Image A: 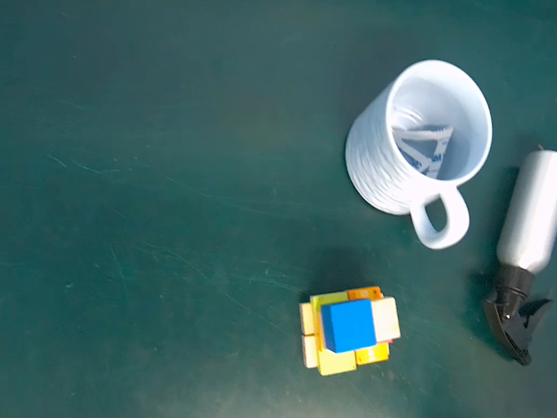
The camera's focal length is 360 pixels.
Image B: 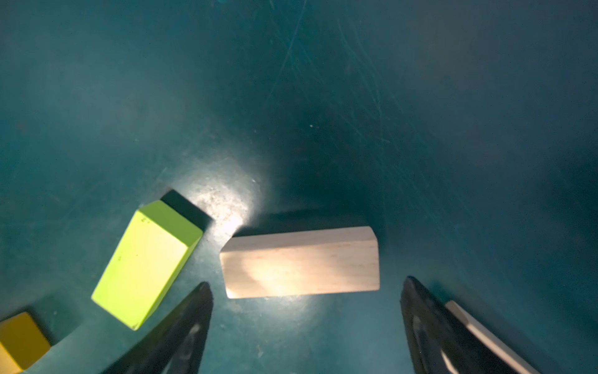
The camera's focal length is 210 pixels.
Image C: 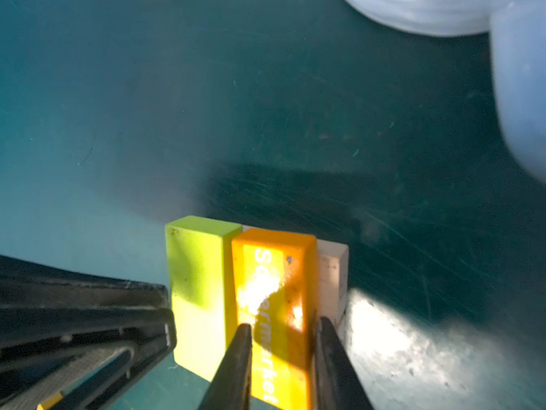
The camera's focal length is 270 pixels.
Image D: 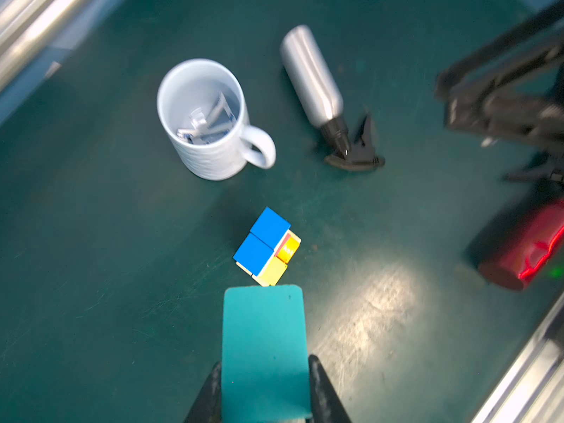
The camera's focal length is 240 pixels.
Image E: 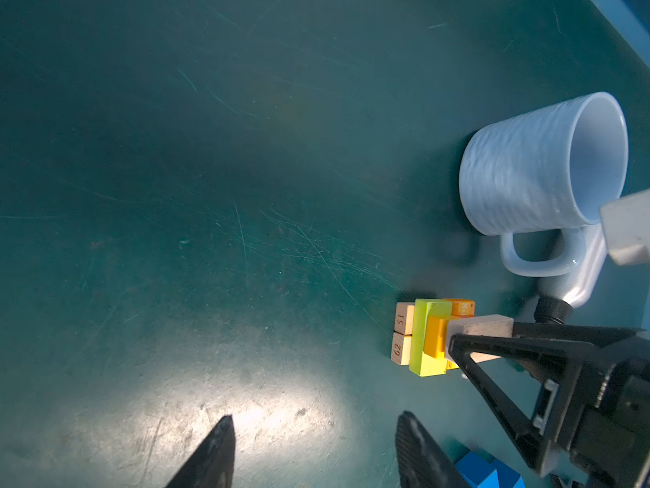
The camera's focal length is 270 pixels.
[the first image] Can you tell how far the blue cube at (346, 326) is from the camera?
It's about 234mm away.
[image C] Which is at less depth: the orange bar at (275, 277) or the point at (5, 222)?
The orange bar at (275, 277), it seems.
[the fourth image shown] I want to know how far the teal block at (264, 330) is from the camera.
I'd estimate 83mm.
